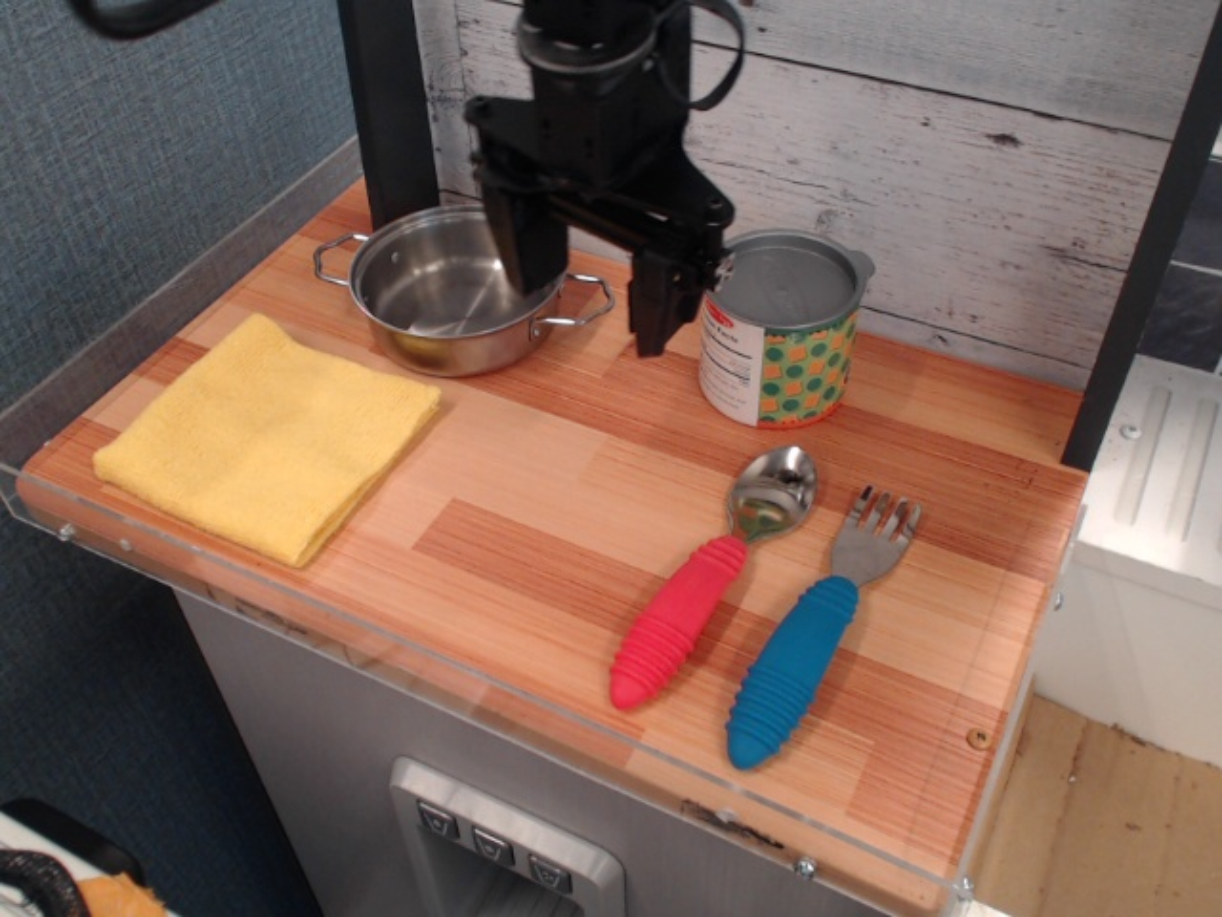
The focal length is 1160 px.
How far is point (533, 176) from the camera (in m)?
0.39
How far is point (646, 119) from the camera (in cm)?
35.5
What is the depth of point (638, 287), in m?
0.37
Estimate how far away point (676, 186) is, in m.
0.36
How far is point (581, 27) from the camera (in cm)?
31.8
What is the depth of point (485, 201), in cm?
39.4
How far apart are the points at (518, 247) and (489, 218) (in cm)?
1.4
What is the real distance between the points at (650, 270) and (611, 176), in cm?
3.1
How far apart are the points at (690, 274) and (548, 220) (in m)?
0.07
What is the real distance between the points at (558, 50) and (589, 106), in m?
0.02
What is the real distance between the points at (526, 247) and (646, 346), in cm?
5.7
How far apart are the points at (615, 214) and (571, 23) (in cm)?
7.2
